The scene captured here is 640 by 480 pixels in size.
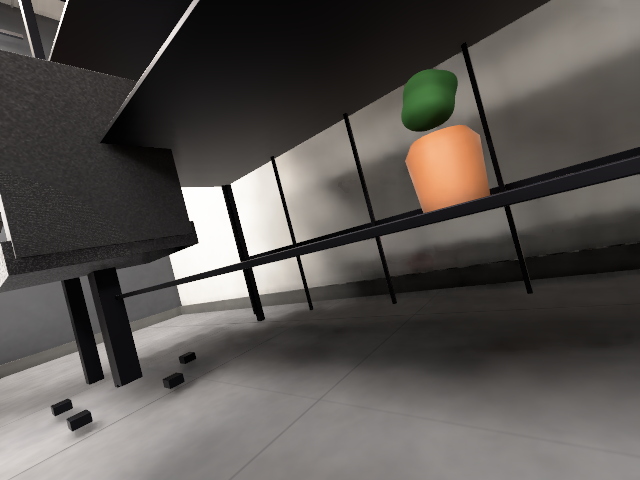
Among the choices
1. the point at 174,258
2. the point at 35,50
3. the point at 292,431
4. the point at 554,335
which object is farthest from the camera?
the point at 174,258

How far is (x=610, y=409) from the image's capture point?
0.47 meters

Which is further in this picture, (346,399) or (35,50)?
(35,50)

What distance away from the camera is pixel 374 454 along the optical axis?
50.5 centimetres

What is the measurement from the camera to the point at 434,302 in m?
1.28

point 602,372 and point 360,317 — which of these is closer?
point 602,372

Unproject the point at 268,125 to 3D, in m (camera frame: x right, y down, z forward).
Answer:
(-0.197, -0.439, 1.167)

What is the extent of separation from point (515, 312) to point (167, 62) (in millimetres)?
1176

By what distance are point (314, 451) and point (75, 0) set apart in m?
1.43

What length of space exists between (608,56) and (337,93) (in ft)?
3.05

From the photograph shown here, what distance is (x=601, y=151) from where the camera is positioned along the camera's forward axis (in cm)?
108.2

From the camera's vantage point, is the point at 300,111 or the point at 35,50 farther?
the point at 35,50

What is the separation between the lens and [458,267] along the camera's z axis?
1.43m

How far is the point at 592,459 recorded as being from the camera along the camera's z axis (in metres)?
0.40

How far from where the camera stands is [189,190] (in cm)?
283.4

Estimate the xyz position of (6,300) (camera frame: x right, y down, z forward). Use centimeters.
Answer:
(-238.5, 46.0, 231.4)

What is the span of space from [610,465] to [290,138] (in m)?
1.32

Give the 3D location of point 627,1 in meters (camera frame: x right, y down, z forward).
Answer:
(1.002, -0.777, 0.991)

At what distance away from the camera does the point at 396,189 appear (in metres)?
1.58

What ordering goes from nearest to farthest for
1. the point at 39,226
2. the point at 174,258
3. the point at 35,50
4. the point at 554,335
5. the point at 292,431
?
the point at 292,431
the point at 554,335
the point at 39,226
the point at 35,50
the point at 174,258

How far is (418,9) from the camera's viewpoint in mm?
737

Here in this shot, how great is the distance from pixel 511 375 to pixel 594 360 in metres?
0.16

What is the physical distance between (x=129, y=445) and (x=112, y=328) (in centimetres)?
47.5
